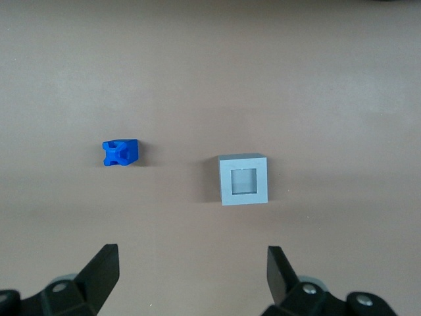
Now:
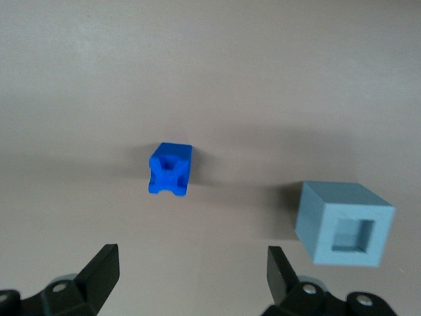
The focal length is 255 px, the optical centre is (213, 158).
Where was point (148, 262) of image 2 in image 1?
[117, 230]
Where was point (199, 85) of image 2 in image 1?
[136, 99]
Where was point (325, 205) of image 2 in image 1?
[220, 161]
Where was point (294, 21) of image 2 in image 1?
[189, 53]
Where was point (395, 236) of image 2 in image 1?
[295, 189]
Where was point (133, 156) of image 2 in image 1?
[98, 151]
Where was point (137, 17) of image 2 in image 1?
[92, 63]
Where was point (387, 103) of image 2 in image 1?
[261, 95]
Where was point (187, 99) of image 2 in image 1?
[129, 108]
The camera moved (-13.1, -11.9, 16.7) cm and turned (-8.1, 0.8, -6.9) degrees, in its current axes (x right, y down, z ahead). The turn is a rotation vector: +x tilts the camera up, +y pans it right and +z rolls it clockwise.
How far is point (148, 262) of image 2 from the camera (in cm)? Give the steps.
In image 1: (117, 230)
Lens distortion: small
Without the rotation = (117, 230) rotated by (8.1, -0.8, 6.9) degrees = (110, 181)
Shift in y = 181 - 262 = -81 px
Pixels from centre = 181 - 158 = 23 px
Depth = (focal length * move down - pixels from centre * move ahead) / shift = (255 * (-11.9) - 23 * 16.7) / (-81) = (-3034.5 - 384.1) / (-81) = -3418.6 / (-81) = 42.2 cm
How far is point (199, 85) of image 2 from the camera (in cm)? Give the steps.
In image 1: (136, 99)
Lens distortion: small
Without the rotation = (136, 99) rotated by (8.1, -0.8, 6.9) degrees = (139, 49)
Shift in x = 139 - 199 = -60 px
Pixels from centre = 139 - 213 = -74 px
Depth = (focal length * move right - pixels from centre * move ahead) / shift = (255 * (-13.1) - (-74) * 16.7) / (-60) = (-3340.5 - (-1235.8)) / (-60) = -2104.7 / (-60) = 35.1 cm
